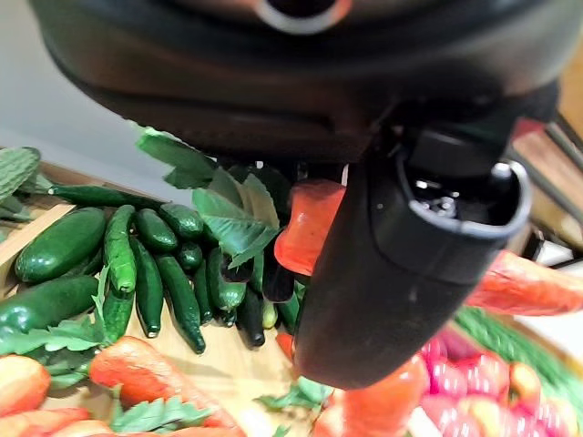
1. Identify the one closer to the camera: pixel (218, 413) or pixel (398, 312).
Pixel (398, 312) is closest.
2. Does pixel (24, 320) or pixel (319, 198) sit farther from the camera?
pixel (24, 320)
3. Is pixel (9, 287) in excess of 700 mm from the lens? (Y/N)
N.
